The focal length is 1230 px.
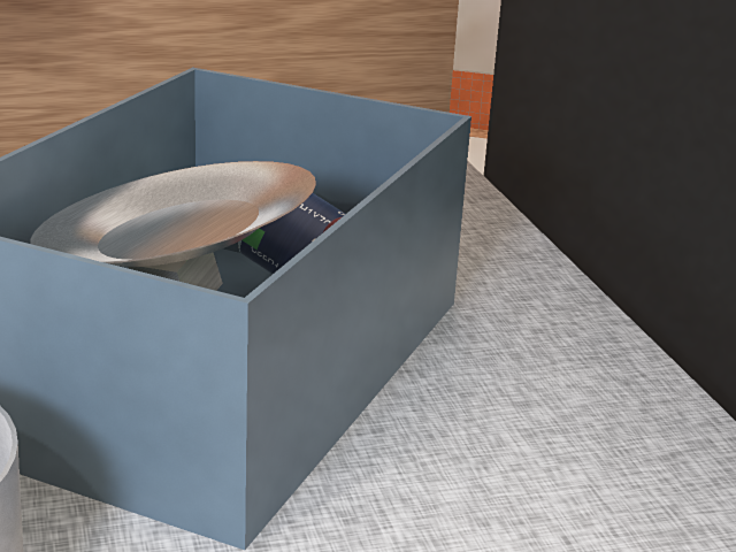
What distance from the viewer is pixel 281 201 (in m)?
0.848

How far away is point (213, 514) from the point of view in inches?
29.53

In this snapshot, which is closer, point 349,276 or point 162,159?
point 349,276

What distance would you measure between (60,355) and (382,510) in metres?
0.228

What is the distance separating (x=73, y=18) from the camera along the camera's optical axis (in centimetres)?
129.8

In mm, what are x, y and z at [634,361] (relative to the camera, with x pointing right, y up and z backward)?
(213, -69, -993)

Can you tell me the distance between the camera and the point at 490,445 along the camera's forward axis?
2.859 ft

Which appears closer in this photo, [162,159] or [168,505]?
[168,505]

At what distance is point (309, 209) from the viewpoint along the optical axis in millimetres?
980

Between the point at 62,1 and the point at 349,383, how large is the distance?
641 mm

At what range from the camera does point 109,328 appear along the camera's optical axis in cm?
72.6

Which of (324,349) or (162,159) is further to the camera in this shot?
(162,159)

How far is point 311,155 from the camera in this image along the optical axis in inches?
41.86

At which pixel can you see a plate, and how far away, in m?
[176,213], 0.890 m

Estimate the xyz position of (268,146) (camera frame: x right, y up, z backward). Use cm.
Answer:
(-8.7, 11.4, -107.7)

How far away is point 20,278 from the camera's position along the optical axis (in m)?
0.740

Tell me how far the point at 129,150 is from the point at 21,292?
286 millimetres

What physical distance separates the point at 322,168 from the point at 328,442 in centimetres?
30.0
